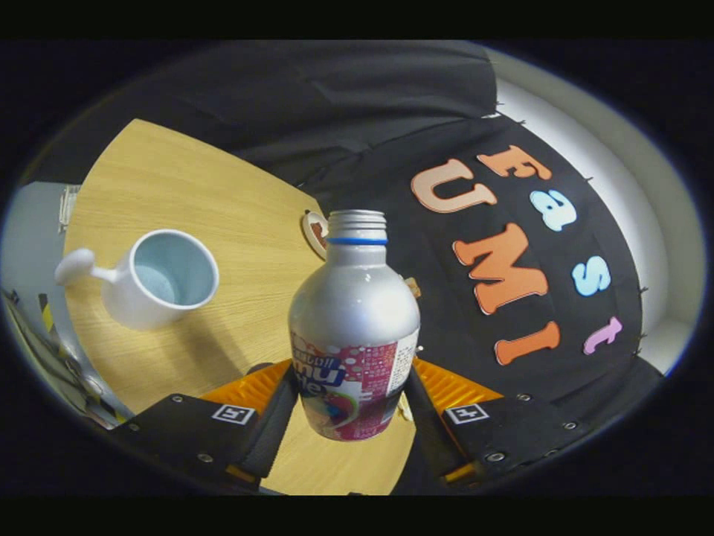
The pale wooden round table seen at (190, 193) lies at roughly 29.6 cm from the camera.
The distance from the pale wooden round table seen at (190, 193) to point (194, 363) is 29.1 cm.
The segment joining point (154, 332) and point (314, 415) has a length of 19.2 cm.
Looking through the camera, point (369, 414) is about 11.1 cm away.
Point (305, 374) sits 11.0 cm from the camera.
